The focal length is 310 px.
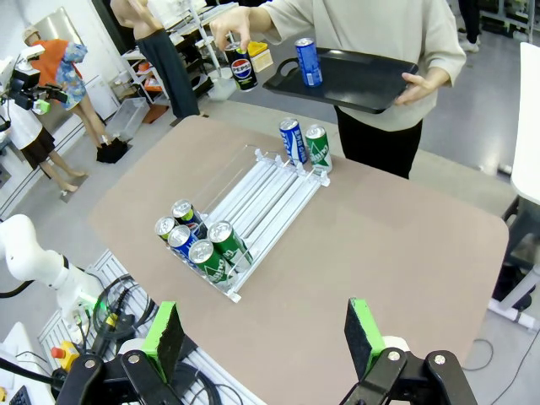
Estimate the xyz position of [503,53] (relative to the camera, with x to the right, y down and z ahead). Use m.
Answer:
(2.667, -1.777, 2.427)

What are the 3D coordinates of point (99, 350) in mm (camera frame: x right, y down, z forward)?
(-527, 436, 764)

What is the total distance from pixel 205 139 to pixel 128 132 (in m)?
2.364

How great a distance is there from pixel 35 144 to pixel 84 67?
173.5 centimetres

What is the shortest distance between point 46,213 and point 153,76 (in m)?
1.970

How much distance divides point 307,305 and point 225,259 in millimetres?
190

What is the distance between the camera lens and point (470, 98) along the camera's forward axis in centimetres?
212.2

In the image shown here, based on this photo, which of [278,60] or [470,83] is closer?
[470,83]

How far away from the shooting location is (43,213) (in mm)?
2826

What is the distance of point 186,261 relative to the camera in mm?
665

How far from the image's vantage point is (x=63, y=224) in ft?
8.367

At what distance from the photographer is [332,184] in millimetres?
760

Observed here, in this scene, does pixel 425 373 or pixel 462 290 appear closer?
pixel 425 373

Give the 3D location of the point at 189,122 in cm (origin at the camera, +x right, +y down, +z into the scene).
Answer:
(-32.3, -34.2, 115.7)

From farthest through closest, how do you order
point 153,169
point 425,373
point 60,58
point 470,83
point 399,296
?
point 470,83 > point 60,58 > point 153,169 > point 399,296 > point 425,373

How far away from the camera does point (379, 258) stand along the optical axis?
0.606m

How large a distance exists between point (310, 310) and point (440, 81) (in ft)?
1.925

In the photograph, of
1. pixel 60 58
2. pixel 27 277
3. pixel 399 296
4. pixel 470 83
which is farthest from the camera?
pixel 470 83

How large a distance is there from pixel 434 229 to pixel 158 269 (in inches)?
26.70

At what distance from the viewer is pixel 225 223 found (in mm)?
591

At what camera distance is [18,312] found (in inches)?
79.86

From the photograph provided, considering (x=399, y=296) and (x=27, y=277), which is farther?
(x=27, y=277)

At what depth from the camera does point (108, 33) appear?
10.701ft
